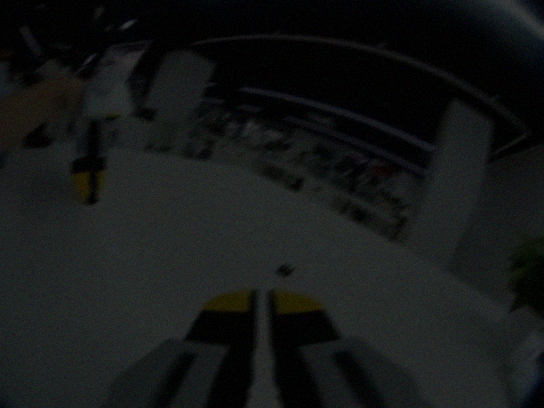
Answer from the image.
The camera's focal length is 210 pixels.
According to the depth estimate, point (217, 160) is 3.0 m from the camera.
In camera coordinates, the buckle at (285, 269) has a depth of 0.3 m.
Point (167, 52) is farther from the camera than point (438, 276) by 2.7 m.
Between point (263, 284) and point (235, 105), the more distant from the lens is point (235, 105).
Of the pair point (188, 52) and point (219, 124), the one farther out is point (219, 124).
